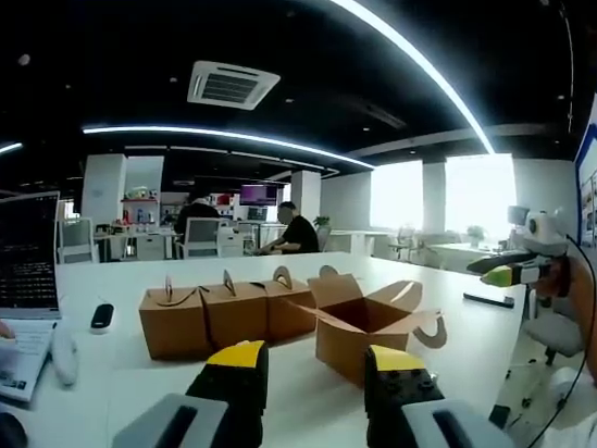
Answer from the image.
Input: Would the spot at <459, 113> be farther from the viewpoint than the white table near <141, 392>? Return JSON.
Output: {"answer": true}
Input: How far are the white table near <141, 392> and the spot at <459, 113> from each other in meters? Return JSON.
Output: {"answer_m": 4.14}
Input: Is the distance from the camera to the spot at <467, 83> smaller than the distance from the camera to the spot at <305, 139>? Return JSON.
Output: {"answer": true}
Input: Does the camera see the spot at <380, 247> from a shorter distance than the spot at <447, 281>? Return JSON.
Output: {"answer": false}
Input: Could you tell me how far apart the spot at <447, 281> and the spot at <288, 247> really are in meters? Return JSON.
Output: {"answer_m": 1.99}
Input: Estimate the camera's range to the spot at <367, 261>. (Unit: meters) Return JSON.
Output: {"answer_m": 1.18}
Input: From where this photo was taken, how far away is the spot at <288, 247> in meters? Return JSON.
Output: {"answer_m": 2.60}
